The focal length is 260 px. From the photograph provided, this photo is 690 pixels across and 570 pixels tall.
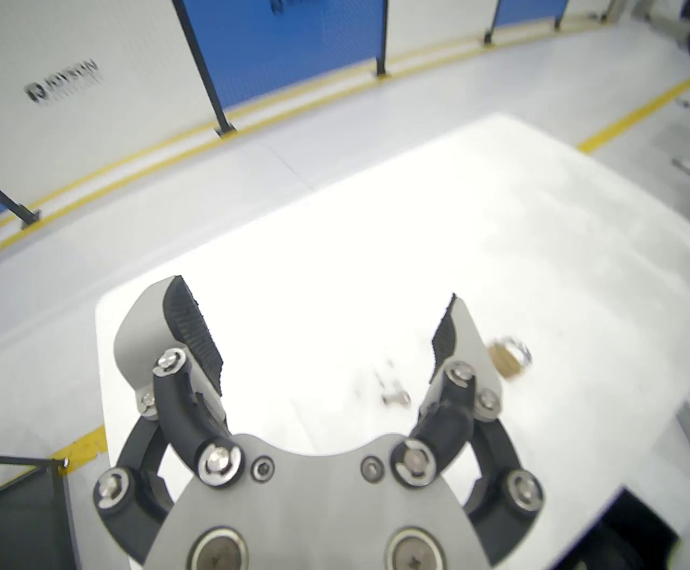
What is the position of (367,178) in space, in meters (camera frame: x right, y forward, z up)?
(0.083, 0.521, 0.223)

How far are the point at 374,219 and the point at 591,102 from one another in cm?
271.4

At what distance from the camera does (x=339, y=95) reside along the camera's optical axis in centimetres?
195.2

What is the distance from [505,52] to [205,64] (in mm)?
2736

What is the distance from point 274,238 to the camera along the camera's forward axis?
0.457 meters

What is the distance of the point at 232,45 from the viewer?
1520mm

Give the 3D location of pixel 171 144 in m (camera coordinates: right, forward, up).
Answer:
(-1.080, 1.733, 0.998)

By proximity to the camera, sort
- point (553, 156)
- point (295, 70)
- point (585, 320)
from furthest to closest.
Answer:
point (295, 70) → point (553, 156) → point (585, 320)

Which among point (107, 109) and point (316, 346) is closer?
point (316, 346)

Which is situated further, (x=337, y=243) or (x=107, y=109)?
(x=107, y=109)

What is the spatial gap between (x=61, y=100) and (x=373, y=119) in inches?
73.44

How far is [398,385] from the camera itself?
0.312 meters

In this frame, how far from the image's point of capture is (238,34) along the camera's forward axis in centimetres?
149.8

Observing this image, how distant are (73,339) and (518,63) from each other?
3789 mm

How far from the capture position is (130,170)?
5.330ft

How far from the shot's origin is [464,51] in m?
2.283

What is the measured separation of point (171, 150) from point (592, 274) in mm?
2187

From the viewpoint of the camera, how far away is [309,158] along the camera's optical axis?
1585mm

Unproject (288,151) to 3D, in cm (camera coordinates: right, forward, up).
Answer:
(-24.9, 163.5, 87.2)

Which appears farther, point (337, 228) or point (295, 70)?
point (295, 70)

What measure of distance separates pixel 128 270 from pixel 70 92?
1.066m

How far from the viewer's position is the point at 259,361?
1.120 ft

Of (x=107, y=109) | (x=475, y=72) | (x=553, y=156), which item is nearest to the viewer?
(x=553, y=156)
